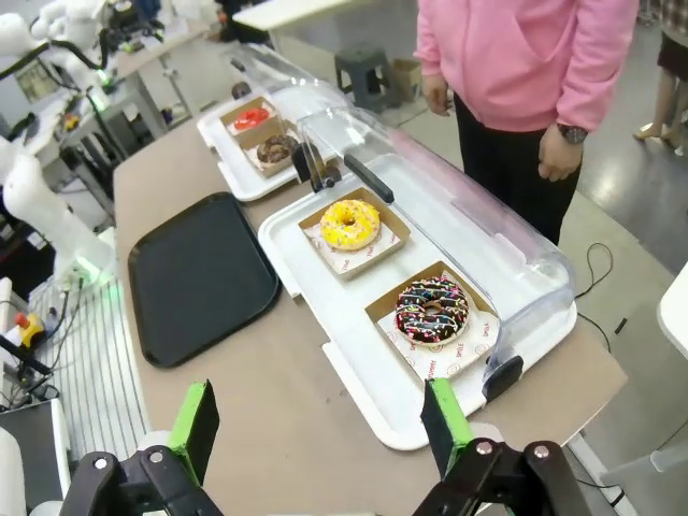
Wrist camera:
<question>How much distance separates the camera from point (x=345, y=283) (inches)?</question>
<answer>22.7 in</answer>
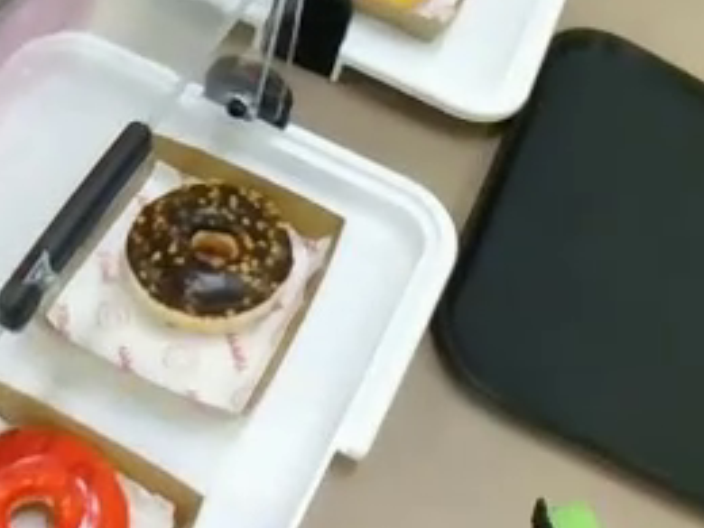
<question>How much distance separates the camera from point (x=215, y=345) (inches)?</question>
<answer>20.9 in</answer>
